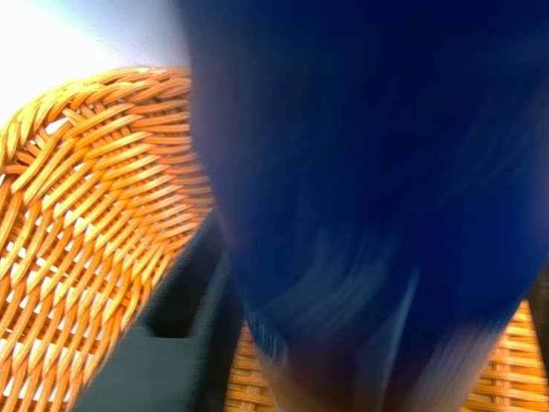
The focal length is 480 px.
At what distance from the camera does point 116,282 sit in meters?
0.217

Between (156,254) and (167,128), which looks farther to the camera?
(156,254)

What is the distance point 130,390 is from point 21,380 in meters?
0.127

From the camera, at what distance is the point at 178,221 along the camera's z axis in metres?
0.228

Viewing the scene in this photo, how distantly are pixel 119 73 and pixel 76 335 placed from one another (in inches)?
4.09

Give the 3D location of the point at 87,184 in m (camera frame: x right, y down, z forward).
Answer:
(-0.076, -0.009, 0.209)

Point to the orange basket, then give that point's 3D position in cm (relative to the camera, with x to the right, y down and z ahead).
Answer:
[43, 236], at (-8.6, 1.2, 19.3)

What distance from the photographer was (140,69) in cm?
19.9

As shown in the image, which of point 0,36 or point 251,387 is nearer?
point 251,387

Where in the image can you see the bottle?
(393, 185)

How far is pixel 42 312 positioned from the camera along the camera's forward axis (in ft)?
0.622

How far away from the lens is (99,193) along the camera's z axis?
0.698 feet

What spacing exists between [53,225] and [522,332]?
188 mm

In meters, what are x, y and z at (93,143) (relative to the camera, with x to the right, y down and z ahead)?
(-0.073, -0.025, 0.207)

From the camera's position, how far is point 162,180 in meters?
0.218

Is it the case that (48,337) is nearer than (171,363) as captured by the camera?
No

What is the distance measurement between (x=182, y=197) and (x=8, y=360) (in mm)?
89

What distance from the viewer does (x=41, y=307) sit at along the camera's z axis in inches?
7.50

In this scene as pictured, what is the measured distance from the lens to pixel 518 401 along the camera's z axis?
0.166 metres
